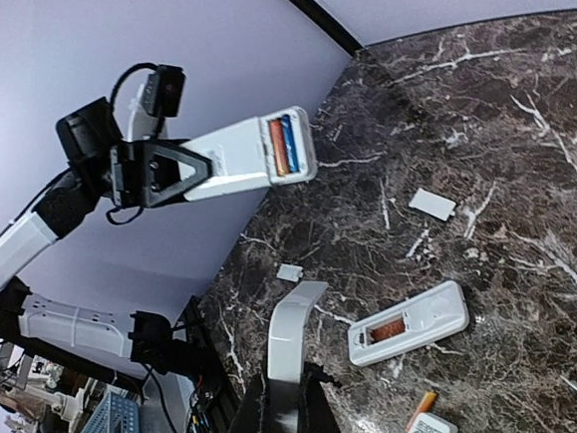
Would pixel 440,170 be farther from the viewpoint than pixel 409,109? no
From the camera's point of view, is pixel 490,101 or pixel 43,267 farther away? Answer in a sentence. Pixel 43,267 is further away.
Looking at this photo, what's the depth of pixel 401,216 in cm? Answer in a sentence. That's 40.0 cm.
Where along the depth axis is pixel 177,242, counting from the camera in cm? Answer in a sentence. That's 70.6 cm.
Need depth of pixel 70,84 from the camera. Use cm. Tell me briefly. Maybe 54.2 cm.
